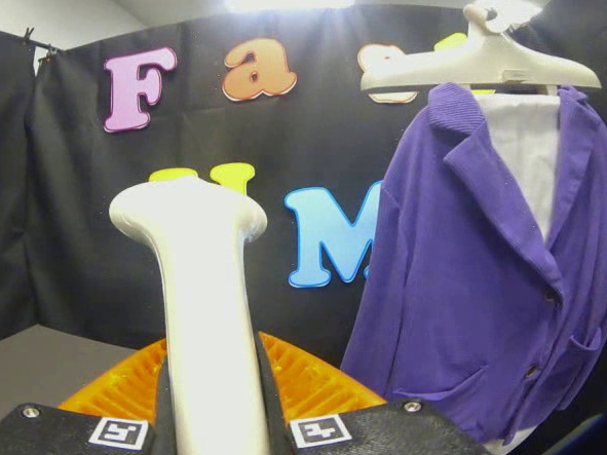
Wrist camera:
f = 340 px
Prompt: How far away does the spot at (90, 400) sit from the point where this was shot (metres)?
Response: approx. 0.069 m

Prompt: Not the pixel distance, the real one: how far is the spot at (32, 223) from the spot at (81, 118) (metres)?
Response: approx. 0.435 m

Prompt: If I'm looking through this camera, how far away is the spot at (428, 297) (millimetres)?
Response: approx. 344 mm

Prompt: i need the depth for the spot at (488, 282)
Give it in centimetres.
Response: approx. 33.5 cm

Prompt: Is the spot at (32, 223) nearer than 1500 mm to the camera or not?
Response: yes

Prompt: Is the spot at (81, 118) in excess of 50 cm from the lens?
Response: yes

